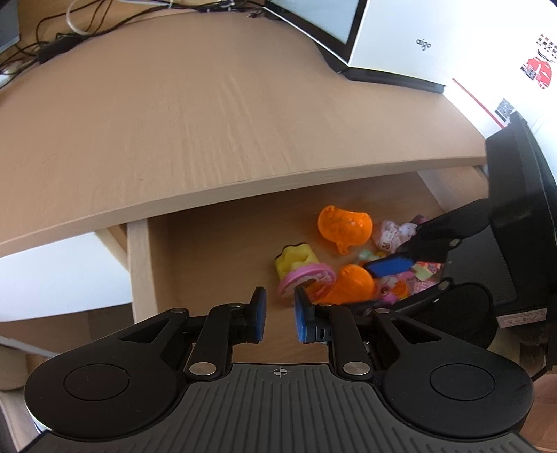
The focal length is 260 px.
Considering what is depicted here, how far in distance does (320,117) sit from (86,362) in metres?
0.209

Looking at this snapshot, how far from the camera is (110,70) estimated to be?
8.43 inches

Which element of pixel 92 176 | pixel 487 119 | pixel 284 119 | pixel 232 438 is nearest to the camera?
pixel 232 438

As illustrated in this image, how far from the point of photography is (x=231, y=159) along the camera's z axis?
0.156 m

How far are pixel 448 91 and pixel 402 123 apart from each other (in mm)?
195

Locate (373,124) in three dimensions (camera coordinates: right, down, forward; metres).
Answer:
(0.080, -0.092, 0.199)

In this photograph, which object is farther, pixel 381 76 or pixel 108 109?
pixel 381 76

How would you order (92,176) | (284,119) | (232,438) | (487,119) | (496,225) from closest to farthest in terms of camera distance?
(232,438) → (496,225) → (92,176) → (284,119) → (487,119)

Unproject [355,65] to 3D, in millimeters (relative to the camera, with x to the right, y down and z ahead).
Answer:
(86, -190, 242)

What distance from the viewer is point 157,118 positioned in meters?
0.167

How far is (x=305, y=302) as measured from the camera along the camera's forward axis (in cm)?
11.4

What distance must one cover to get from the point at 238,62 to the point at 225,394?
0.285 m

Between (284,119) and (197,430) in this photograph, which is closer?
(197,430)

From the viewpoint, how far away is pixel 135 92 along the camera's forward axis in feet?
0.613

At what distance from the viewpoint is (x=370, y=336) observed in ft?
0.281

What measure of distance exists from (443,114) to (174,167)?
30.8 cm

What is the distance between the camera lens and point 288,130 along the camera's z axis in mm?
177

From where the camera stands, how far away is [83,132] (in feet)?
0.508

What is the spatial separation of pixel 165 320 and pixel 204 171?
95 mm

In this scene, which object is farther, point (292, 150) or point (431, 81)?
point (431, 81)

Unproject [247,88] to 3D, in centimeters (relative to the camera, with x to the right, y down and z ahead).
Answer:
(-2.8, -12.5, 20.0)

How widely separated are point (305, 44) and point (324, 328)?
36.6 centimetres

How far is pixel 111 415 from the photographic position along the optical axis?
0.037 metres
